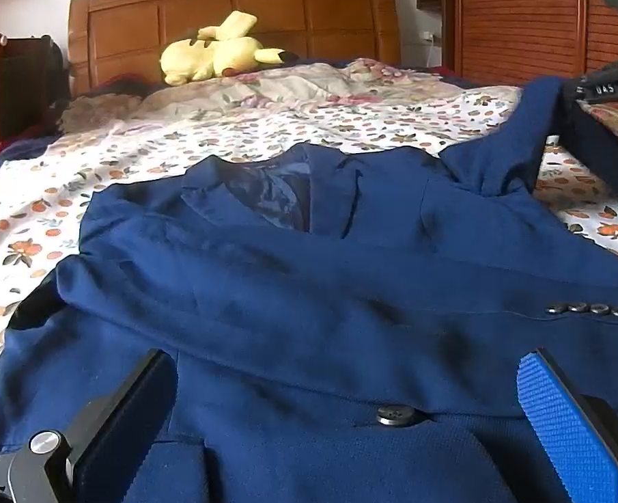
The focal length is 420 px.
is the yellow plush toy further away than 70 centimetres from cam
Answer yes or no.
Yes.
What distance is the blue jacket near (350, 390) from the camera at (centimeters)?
20.0 centimetres.
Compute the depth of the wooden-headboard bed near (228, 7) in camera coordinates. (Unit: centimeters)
155.1 centimetres.
